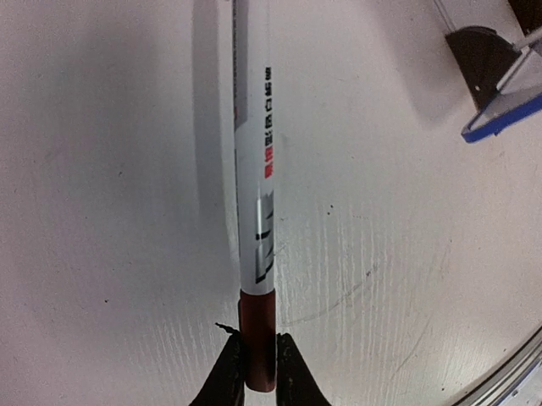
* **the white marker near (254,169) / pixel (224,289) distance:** 2.8 inches
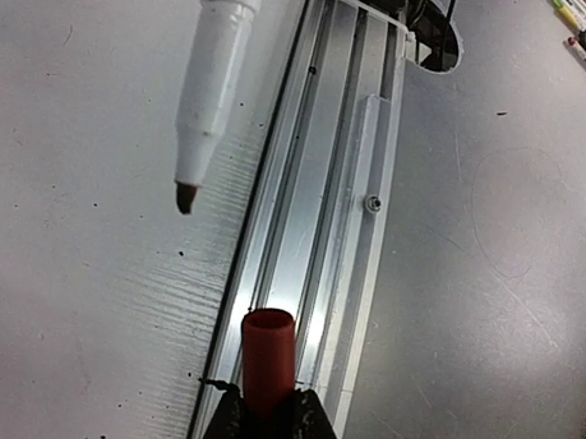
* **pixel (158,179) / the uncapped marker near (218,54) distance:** 7.8 inches
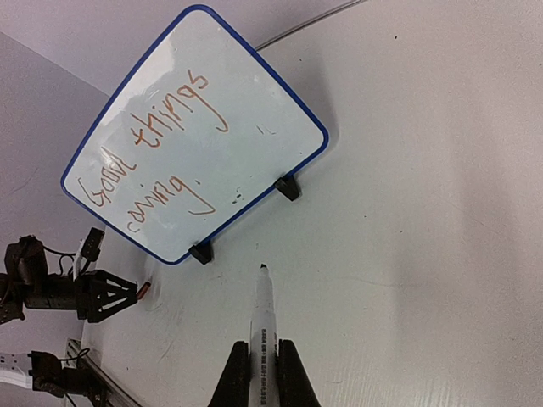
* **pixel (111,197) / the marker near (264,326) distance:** 12.7 inches
